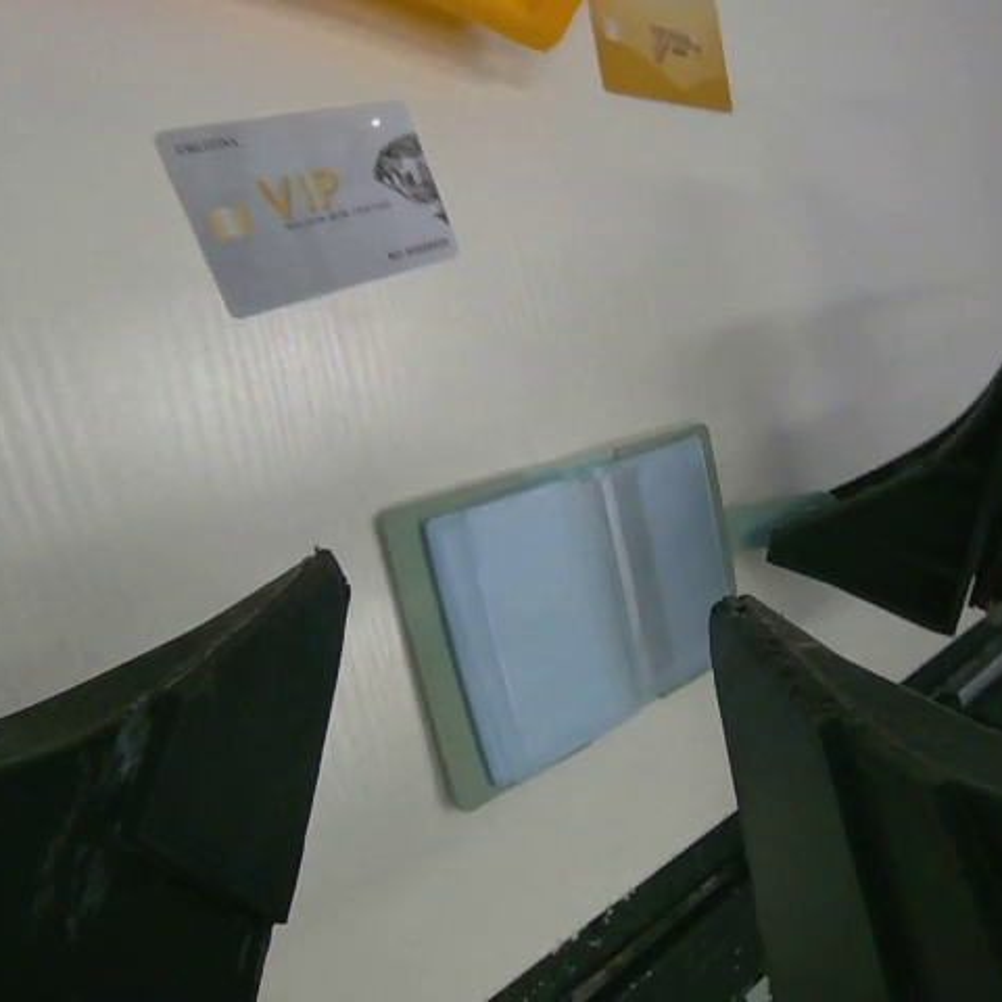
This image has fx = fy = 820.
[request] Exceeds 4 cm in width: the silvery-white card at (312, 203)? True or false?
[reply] true
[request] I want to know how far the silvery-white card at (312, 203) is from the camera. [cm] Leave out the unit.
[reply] 25.1
